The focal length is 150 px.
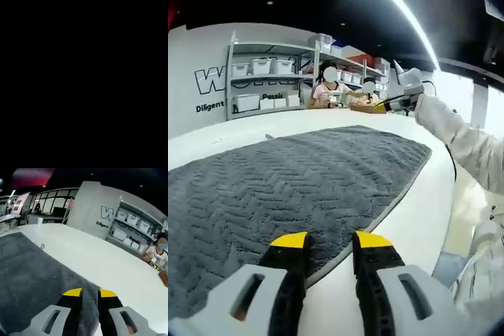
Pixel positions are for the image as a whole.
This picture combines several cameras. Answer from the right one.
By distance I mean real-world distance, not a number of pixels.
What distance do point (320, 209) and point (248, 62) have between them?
2.909m

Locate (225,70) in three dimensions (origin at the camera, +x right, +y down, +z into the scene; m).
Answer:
(-1.856, -1.666, 1.548)

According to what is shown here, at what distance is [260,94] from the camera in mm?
2252

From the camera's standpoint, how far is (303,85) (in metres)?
2.773

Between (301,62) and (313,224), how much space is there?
3.404 m

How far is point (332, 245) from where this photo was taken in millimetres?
114

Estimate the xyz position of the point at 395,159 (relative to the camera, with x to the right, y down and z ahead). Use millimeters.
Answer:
(126, -18, 293)

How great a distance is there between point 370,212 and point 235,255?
14.1 centimetres

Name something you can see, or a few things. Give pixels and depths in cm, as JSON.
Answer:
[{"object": "white table", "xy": [411, 210], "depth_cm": 16.0}, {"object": "grey towel", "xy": [278, 186], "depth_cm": 18.6}]

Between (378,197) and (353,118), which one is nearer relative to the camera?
(378,197)

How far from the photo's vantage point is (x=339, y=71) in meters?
2.694

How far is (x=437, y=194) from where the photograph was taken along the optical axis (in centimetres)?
18.8

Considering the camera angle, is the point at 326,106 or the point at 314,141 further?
the point at 326,106

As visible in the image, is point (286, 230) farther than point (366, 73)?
No

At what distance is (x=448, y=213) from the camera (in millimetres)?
150

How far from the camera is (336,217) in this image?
0.476 ft

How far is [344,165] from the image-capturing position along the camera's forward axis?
0.252 meters

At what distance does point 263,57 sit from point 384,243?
3.058 meters
